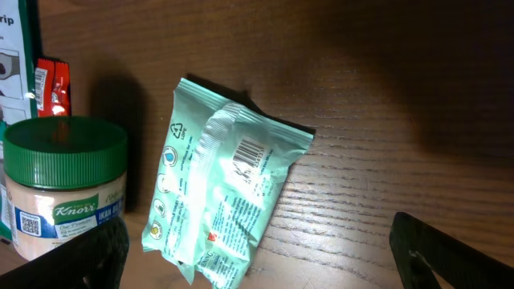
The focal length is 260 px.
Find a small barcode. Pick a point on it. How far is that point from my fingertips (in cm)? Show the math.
Where the fingertips would meet: at (254, 239), depth ≈ 9.5 cm
Small barcode: at (249, 155), depth ≈ 14.0 cm
Forward = object depth − fingertip depth = 14.0 − 9.5 = 4.5 cm
Right of the fingertips ≈ -0.3 cm
Down from the fingertips ≈ -2.8 cm
Straight-line distance = √(forward² + right² + down²) = √(4.5² + (-0.3)² + (-2.8)²) = 5.3 cm
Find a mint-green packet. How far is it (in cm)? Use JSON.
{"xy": [230, 152], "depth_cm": 14.3}
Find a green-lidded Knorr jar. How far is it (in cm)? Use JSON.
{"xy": [65, 151], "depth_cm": 14.6}
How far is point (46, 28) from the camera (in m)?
0.200
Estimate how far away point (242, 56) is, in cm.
14.6
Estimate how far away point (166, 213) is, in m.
0.168
